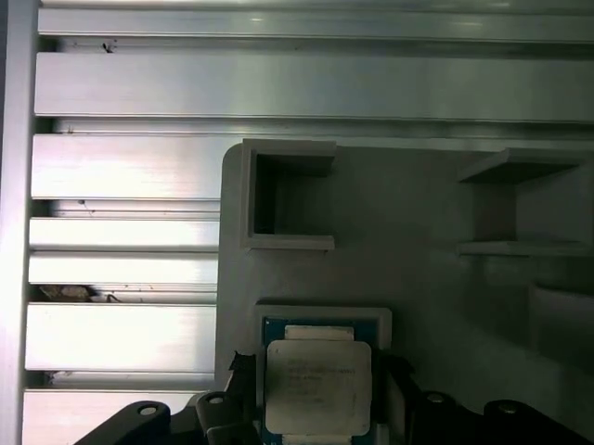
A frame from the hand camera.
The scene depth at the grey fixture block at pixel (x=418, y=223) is 0.17m.
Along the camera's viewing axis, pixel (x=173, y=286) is 0.17m out.
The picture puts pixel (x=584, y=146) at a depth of 0.18m.
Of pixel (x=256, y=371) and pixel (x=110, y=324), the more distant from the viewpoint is pixel (x=110, y=324).
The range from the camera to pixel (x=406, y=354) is 0.16m.
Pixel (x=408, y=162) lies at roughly 0.17m from the camera.
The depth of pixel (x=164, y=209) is 0.17m.
